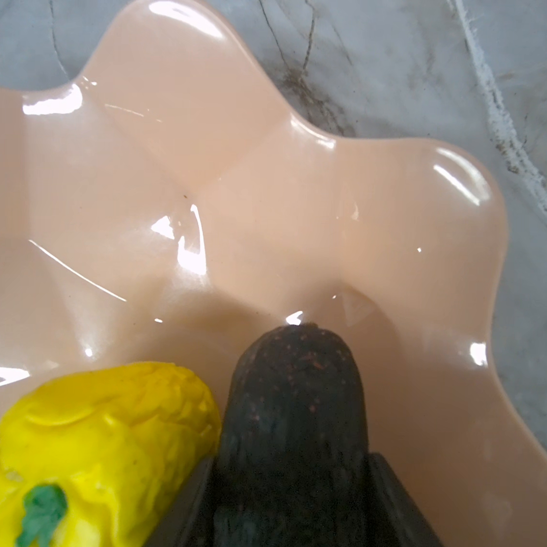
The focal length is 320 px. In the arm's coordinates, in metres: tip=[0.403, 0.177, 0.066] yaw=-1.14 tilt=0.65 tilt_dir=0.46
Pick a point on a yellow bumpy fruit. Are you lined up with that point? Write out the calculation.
Yellow bumpy fruit: pixel (95, 452)
Going straight down, the gripper lands at: (293, 473)
Offset right in the image ≈ -0.050 m
Offset up in the image ≈ 0.009 m
Image right, in the arm's axes = (cos(yaw), sin(yaw)) = (cos(-1.14), sin(-1.14)) = (0.418, -0.909)
Image up, in the arm's axes = (-sin(yaw), cos(yaw)) = (0.909, 0.418)
Move = offset right × image right + offset up × image up = -0.050 × (0.418, -0.909) + 0.009 × (0.909, 0.418) = (-0.013, 0.049) m
New position = tip + move = (0.403, 0.177) + (-0.013, 0.049) = (0.390, 0.226) m
Distance to move = √((-0.013)² + 0.049²) = 0.051 m
Lined up (within 0.02 m)? 0.051 ≥ 0.02, so no
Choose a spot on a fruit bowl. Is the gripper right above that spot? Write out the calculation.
Fruit bowl: pixel (135, 199)
Going straight down, the gripper lands at: (293, 473)
Offset right in the image ≈ -0.063 m
Offset up in the image ≈ 0.087 m
Image right, in the arm's axes = (cos(yaw), sin(yaw)) = (cos(-1.14), sin(-1.14)) = (0.418, -0.909)
Image up, in the arm's axes = (-sin(yaw), cos(yaw)) = (0.909, 0.418)
Move = offset right × image right + offset up × image up = -0.063 × (0.418, -0.909) + 0.087 × (0.909, 0.418) = (0.053, 0.094) m
New position = tip + move = (0.403, 0.177) + (0.053, 0.094) = (0.456, 0.271) m
Distance to move = √(0.053² + 0.094²) = 0.108 m
Lined up (within 0.02 m)? 0.108 ≥ 0.02, so no
